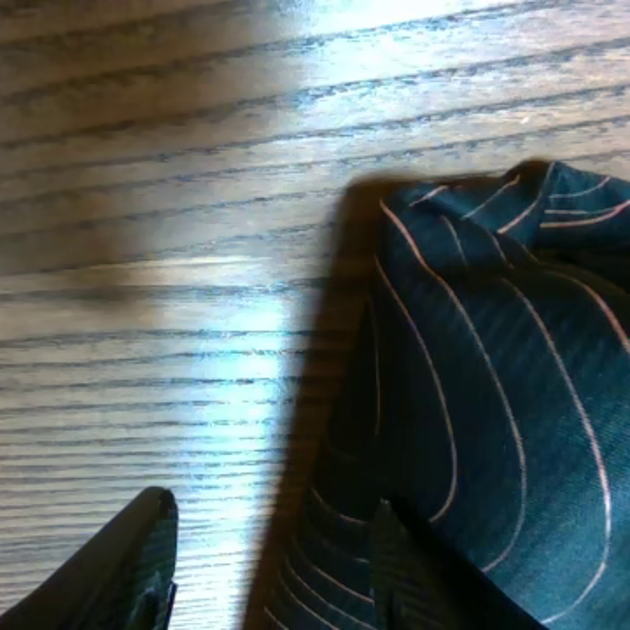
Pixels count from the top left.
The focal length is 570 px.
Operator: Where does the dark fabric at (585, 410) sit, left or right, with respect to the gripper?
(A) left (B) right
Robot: B
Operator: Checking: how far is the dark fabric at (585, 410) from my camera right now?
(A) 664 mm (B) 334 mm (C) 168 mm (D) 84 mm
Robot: D
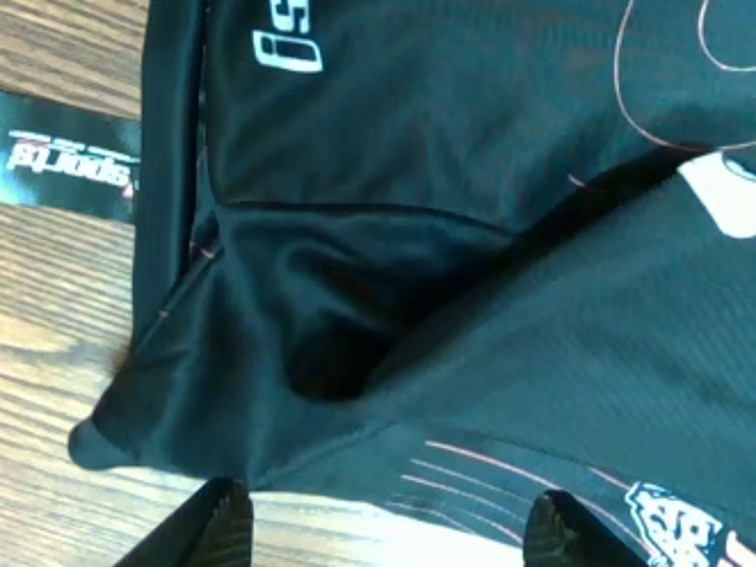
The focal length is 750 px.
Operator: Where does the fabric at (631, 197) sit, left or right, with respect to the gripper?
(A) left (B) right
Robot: B
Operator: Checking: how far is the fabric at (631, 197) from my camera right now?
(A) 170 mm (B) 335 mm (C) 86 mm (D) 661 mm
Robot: A
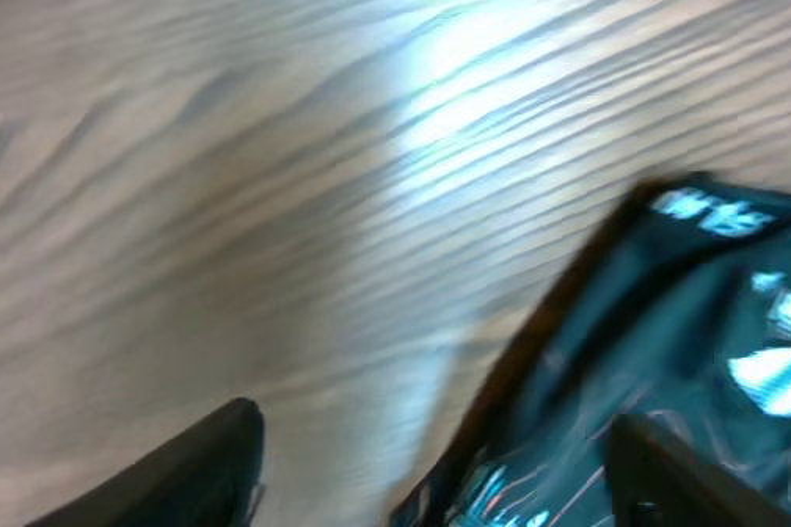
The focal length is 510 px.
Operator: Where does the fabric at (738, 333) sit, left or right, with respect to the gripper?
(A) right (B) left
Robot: A
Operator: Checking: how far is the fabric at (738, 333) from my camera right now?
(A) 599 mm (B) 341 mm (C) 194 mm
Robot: C
